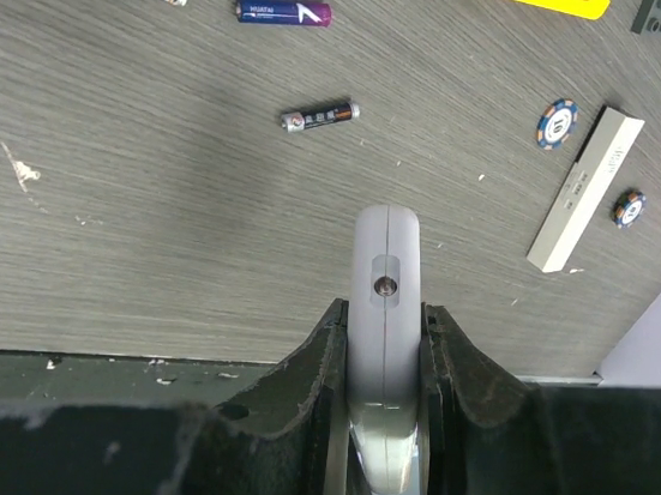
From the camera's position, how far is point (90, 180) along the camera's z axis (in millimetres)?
253

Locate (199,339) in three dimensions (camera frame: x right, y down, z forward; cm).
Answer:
(-8.1, 5.8, 34.1)

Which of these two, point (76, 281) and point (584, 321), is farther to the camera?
point (584, 321)

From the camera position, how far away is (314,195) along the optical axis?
0.316 meters

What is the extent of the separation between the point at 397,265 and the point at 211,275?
0.211 metres

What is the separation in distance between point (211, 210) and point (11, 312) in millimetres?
106

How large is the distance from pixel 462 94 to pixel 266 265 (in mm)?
164

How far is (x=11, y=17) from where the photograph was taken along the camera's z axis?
0.676 ft

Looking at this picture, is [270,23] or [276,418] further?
[270,23]

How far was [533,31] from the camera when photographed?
0.317 meters

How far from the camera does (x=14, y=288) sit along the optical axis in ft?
0.878

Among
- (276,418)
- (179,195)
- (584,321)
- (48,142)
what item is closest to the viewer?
(276,418)

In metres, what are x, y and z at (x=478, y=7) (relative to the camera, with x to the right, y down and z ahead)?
(0.085, -0.138, 0.289)

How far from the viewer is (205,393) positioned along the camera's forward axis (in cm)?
37.2

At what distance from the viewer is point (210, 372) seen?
1.185 feet

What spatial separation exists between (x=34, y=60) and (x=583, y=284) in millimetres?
544

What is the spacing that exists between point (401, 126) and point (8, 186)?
0.200 m

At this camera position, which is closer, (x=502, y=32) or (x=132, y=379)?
(x=502, y=32)

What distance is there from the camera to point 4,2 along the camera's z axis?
0.203 metres

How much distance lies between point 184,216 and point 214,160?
0.115ft

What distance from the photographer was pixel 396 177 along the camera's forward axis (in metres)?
0.337

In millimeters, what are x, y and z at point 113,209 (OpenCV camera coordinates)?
(-103, -19, 266)

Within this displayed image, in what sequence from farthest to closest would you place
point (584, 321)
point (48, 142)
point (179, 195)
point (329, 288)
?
point (584, 321), point (329, 288), point (179, 195), point (48, 142)
